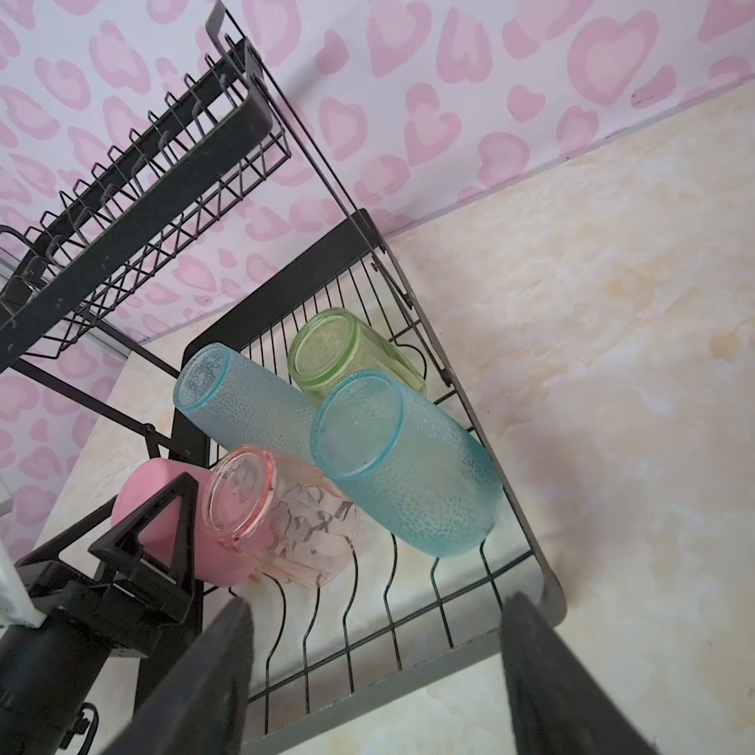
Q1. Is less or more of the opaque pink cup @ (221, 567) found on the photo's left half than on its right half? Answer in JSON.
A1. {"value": "more"}

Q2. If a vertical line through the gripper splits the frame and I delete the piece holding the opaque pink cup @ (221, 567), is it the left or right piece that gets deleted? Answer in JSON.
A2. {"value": "left"}

